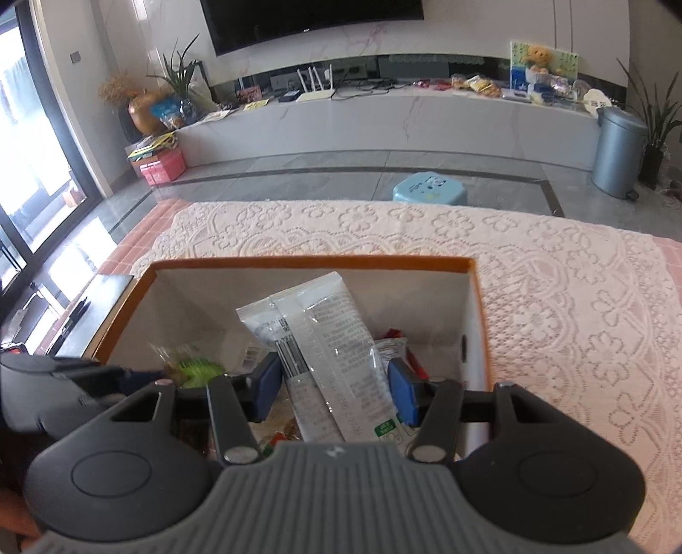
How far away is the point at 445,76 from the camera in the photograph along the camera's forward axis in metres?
1.365

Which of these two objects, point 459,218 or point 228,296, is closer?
point 228,296

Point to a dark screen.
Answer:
(310,16)

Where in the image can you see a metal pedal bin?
[617,151]

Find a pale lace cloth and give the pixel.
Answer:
(554, 298)

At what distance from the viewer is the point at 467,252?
1.206 feet

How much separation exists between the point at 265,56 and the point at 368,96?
732 mm

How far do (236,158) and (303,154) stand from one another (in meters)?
0.468

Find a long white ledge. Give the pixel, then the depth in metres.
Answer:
[383,119], 1.388 metres

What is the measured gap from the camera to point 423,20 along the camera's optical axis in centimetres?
111.7

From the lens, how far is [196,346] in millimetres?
332

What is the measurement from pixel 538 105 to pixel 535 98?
0.061 meters

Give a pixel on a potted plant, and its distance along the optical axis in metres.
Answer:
(179, 81), 1.543 metres

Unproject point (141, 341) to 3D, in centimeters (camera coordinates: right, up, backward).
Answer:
(-18.5, -5.2, -26.1)

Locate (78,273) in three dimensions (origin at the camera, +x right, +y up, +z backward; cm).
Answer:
(-155.3, 8.2, -146.3)

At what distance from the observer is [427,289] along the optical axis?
0.744 ft

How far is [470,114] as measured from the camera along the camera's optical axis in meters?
1.226

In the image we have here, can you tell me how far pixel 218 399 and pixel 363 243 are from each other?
352 mm

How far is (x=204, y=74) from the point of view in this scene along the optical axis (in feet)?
5.318

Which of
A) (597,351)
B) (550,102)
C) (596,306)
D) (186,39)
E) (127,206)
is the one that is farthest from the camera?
(127,206)

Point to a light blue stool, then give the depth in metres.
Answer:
(428, 189), 0.929 metres

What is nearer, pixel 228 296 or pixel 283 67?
pixel 228 296

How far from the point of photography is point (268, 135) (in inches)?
63.83
